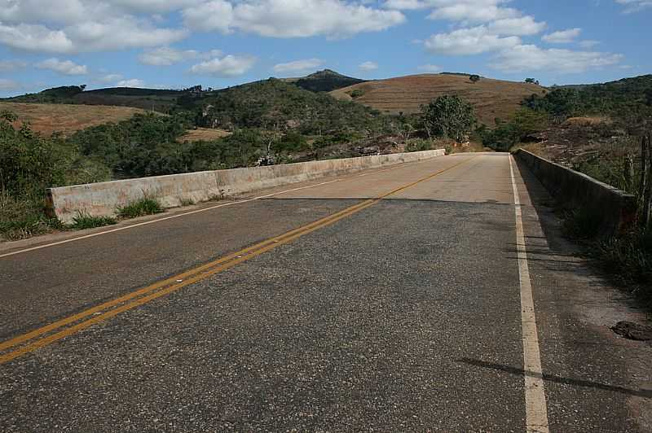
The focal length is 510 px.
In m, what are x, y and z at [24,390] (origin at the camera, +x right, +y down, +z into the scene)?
(-1.91, 1.10, 3.23)

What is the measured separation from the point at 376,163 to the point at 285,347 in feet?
94.1

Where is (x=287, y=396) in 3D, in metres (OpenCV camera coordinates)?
(-0.24, 1.13, 3.19)

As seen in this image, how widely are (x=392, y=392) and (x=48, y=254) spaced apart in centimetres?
599

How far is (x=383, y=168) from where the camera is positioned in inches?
1192

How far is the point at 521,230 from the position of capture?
9.12 metres

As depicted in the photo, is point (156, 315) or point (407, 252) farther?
point (407, 252)

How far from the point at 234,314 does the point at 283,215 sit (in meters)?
6.07

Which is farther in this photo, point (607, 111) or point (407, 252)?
point (607, 111)

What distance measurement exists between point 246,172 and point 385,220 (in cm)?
759

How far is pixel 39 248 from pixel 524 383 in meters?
7.19

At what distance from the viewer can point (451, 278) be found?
19.2ft

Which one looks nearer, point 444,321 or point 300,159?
point 444,321

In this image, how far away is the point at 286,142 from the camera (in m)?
76.4

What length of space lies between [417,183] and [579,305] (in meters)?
13.2

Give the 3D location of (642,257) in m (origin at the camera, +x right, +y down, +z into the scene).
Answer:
(3.76, 0.49, 6.05)

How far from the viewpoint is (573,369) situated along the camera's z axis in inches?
143

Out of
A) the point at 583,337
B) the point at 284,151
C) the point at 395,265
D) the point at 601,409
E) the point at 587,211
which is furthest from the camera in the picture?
the point at 284,151

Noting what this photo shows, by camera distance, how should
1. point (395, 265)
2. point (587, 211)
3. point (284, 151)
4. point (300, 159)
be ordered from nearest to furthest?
point (395, 265) → point (587, 211) → point (300, 159) → point (284, 151)

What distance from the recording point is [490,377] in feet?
11.4

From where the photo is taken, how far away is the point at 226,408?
3.05 metres

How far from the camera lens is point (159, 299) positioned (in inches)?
197

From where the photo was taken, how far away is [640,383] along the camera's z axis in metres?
3.45
